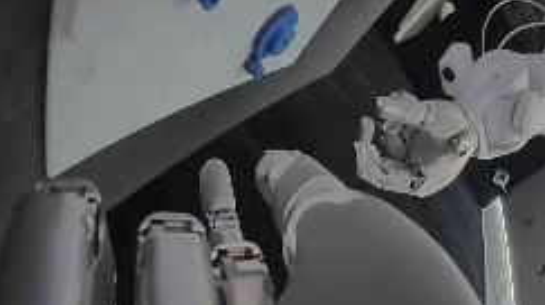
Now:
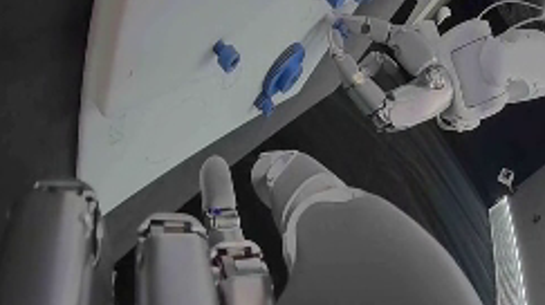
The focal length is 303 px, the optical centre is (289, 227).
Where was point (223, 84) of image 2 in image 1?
[207, 34]
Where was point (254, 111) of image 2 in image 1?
[243, 74]
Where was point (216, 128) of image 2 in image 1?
[202, 86]
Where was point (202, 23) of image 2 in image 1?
out of view
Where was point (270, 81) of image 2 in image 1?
[260, 42]
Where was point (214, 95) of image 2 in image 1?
[198, 46]
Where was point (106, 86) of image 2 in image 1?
[74, 7]
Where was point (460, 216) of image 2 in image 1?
[454, 214]
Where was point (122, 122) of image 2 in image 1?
[95, 58]
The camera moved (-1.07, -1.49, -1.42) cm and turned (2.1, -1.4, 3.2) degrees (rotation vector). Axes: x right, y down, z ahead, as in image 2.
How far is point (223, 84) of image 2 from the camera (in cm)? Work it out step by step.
Same point in image 1: (207, 34)
Lens distortion: too large to triangulate
Depth ≈ 24.0 cm
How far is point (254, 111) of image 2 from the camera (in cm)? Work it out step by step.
Same point in image 1: (243, 74)
Lens distortion: too large to triangulate
Depth ≈ 37.1 cm
